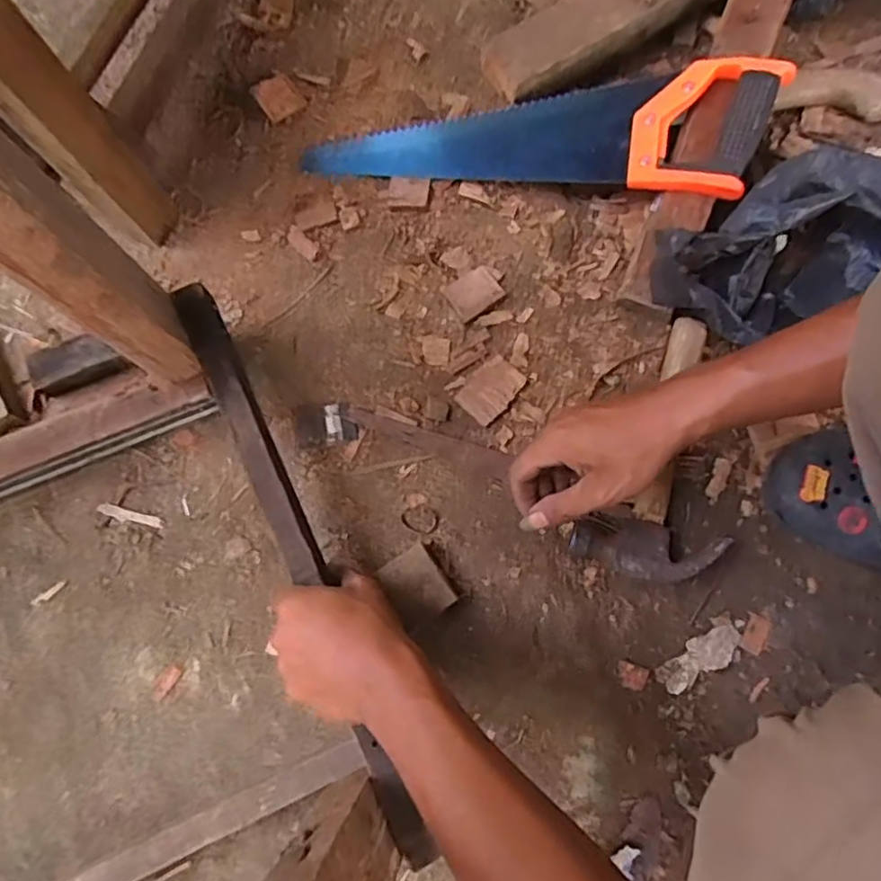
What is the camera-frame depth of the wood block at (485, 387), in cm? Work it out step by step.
Edges: (513, 365), (467, 414)
Actual size across the line of sight ~ 5.9 cm
Size in the image = sqrt((513 - 467)**2 + (414 - 365)**2) = 67 px
Focal length ~ 660 px
Depth = focal length * actual size / size in the image = 660 * 5.9 / 67 = 58.1 cm
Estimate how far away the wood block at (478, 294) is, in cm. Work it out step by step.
Edges: (452, 308), (500, 275)
Actual size across the line of sight ~ 5.2 cm
Size in the image = sqrt((500 - 452)**2 + (308 - 275)**2) = 58 px
Depth = focal length * actual size / size in the image = 660 * 5.2 / 58 = 59.2 cm
